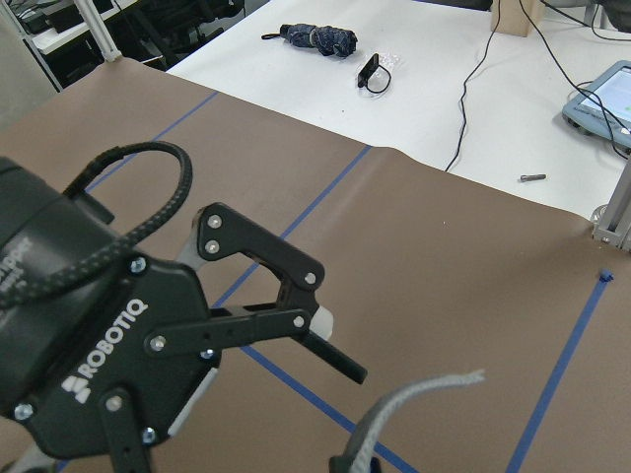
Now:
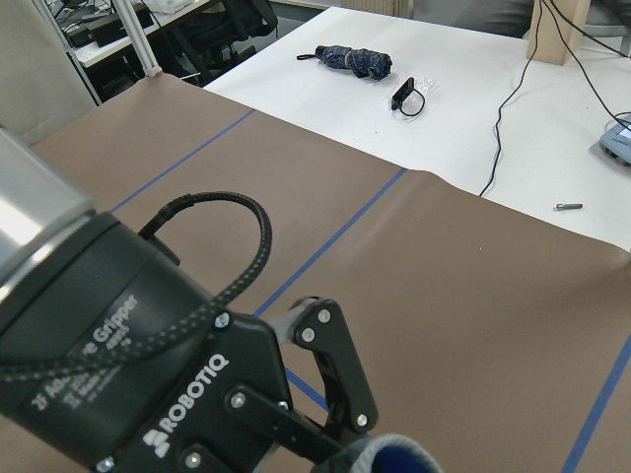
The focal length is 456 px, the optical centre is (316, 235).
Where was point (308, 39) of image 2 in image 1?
[272, 18]
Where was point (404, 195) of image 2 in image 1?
[369, 172]
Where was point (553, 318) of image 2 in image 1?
[515, 287]
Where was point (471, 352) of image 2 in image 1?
[436, 324]
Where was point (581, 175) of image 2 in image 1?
[544, 146]
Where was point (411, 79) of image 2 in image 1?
[376, 55]
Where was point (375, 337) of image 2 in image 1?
[342, 314]
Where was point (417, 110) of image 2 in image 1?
[383, 87]
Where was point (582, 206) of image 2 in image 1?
[545, 176]
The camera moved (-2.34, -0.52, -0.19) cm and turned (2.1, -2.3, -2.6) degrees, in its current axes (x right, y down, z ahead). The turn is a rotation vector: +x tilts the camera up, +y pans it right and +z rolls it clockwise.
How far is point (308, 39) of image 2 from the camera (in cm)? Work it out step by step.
In image 1: (272, 18)
Lens distortion: small
Corrected for the turn = (272, 18) rotated by (-2.1, 2.3, 2.6) degrees = (300, 37)
Parallax in x = 300 − 308 = -8 px, too small to triangulate
Depth ≈ 147.0 cm
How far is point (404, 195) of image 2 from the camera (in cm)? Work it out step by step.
In image 1: (369, 172)
Lens distortion: small
Corrected for the turn = (369, 172) rotated by (-2.1, 2.3, 2.6) degrees = (390, 192)
Parallax in x = 390 − 404 = -14 px
Pixels from centre = 390 − 316 = 74 px
Depth = (focal length × move right − pixels from centre × move ahead) ÷ parallax = (456 × (-2.34) − 74 × (-0.19)) ÷ (-14) = (-1067.04 − (-14.06)) ÷ (-14) = -1052.98 ÷ (-14) = 75.2 cm
